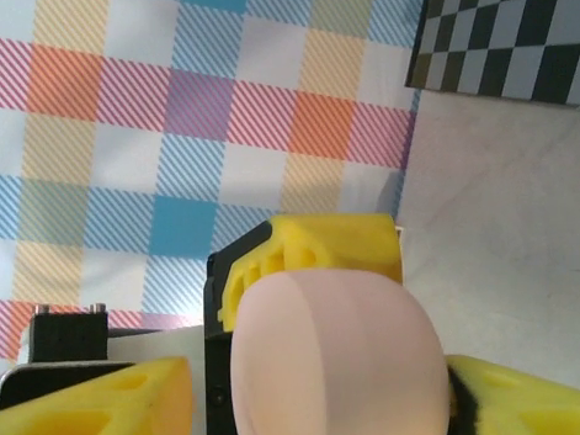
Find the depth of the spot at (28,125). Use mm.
638mm.
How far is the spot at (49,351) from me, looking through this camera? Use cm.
15.3cm.
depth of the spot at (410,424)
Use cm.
7.1cm.
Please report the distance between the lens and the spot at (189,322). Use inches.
28.6in.
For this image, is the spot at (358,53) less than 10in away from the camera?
No.
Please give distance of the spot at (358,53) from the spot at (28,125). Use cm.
45.9cm.
